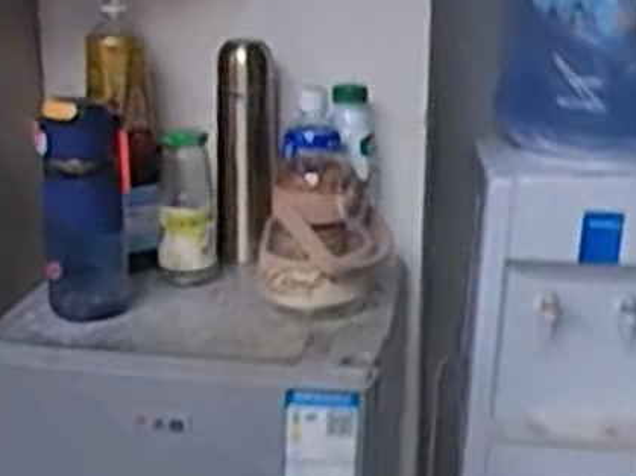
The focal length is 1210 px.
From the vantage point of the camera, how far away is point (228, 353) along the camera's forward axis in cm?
107.8

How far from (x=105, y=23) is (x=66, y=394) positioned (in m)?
0.383

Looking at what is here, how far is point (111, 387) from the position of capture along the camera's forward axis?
3.457ft

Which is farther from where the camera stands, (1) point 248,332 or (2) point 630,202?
(2) point 630,202

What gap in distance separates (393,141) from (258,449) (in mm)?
424

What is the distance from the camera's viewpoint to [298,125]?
125.2cm

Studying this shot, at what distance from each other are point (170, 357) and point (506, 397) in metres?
0.607

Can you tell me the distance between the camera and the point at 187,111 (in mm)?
1345

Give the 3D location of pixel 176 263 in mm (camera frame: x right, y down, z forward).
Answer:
(-146, 26, 1247)

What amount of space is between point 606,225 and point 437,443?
36.8 cm

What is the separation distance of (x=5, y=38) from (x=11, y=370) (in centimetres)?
32.8

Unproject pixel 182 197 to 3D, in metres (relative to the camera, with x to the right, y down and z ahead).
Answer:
(-0.135, -0.040, 1.212)

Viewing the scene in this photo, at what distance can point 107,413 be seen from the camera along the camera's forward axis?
105.2cm

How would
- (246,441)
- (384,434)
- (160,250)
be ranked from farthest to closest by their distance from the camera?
(384,434)
(160,250)
(246,441)

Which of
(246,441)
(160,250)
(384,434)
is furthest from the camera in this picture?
(384,434)

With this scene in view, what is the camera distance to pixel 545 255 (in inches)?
58.45

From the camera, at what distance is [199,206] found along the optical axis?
47.70 inches

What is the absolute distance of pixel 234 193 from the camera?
4.458 ft

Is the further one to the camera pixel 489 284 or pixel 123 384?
pixel 489 284

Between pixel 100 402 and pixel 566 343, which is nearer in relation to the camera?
pixel 100 402

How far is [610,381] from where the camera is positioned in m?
1.515

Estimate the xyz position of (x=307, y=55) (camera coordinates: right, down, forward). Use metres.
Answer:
(-0.012, -0.201, 1.345)

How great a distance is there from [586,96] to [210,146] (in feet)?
1.513
